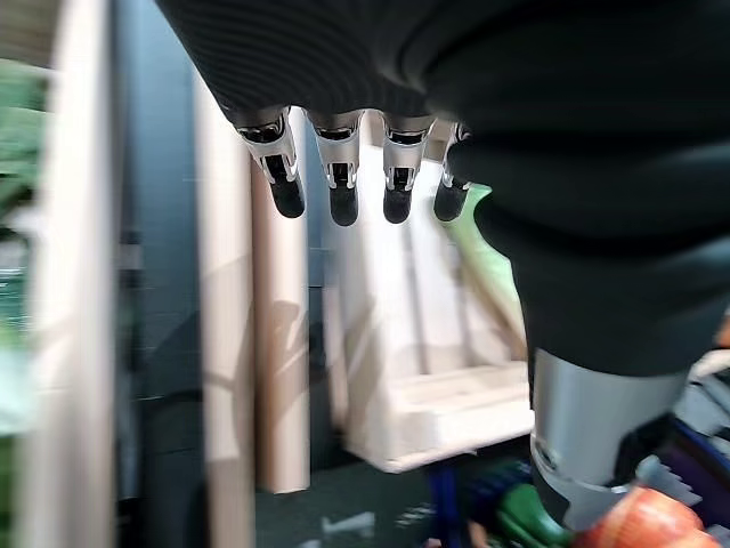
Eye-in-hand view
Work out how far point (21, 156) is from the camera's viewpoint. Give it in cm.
About 25.4 cm

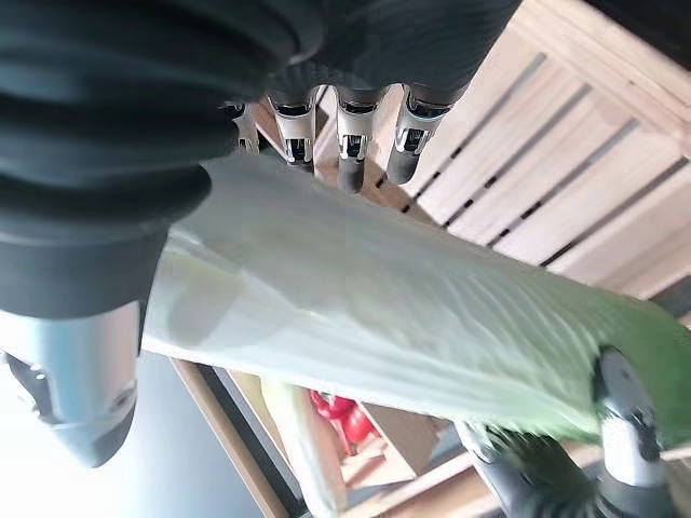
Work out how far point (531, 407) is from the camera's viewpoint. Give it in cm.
About 15.8 cm

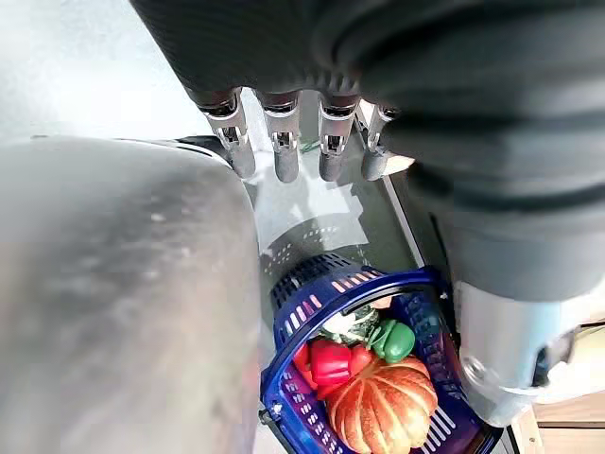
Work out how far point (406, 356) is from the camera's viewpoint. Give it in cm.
About 50.9 cm

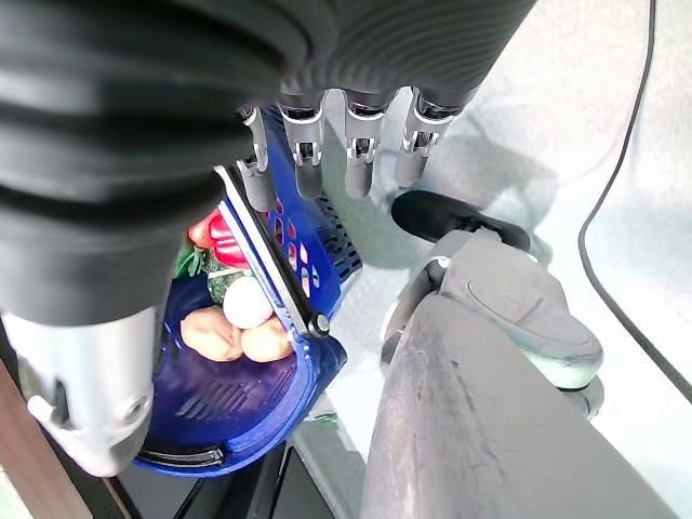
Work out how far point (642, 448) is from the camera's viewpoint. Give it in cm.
About 57.7 cm

